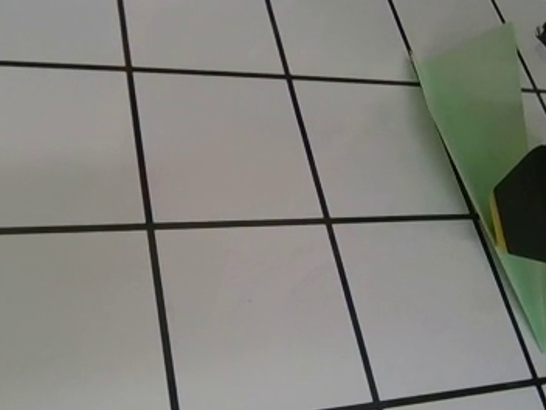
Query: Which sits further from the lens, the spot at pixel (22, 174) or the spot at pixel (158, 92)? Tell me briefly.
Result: I'd go with the spot at pixel (158, 92).
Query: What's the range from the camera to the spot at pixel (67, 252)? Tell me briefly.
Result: Estimated at 281 mm.
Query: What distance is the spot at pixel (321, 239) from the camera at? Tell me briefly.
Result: Somewhere near 335 mm.
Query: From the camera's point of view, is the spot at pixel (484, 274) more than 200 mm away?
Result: Yes.
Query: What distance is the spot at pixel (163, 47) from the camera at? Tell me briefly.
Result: I'd estimate 362 mm.
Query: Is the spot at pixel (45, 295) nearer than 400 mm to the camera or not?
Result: Yes.
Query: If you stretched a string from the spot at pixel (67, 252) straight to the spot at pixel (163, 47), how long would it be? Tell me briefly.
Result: Around 145 mm, point to point.
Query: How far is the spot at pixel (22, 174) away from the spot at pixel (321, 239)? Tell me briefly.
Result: That's roughly 159 mm.
